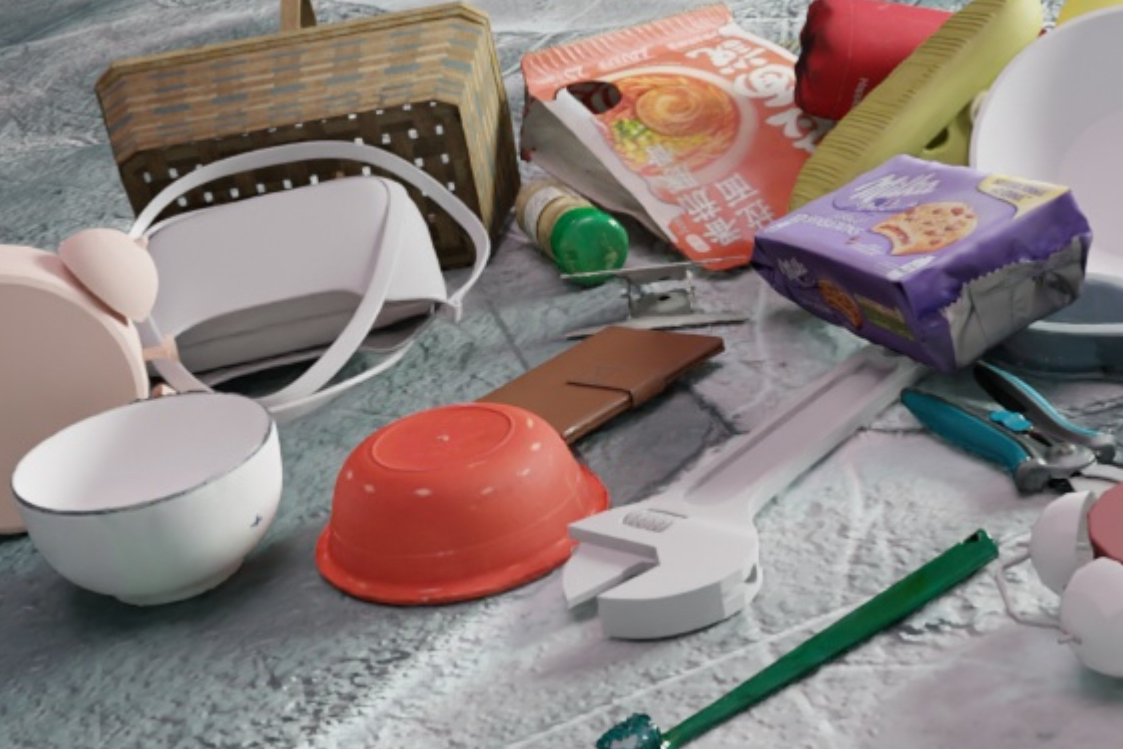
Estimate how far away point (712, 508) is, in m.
0.78
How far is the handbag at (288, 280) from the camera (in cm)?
98.5
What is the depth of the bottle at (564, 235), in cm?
109.1
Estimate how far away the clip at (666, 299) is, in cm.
98.9
